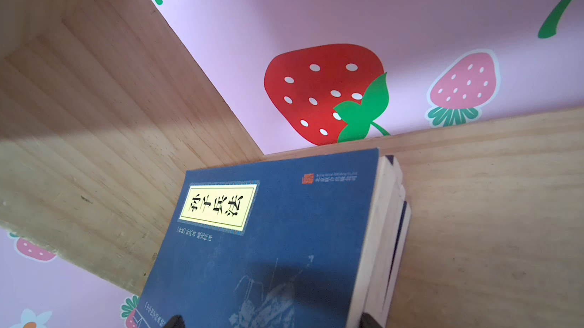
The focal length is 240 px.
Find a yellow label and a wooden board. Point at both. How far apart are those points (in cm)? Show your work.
Yellow label: at (216, 205), depth ~ 18.5 cm
Wooden board: at (73, 135), depth ~ 17.2 cm
Difference across the image ~ 11.2 cm
Depth difference = 18.5 - 17.2 = 1.3 cm
Total distance = sqrt(difference across the image**2 + depth difference**2) = sqrt(11.2**2 + 1.3**2) = 11.3 cm
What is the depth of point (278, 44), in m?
0.334
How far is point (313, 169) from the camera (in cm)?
14.0
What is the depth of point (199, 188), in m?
0.209
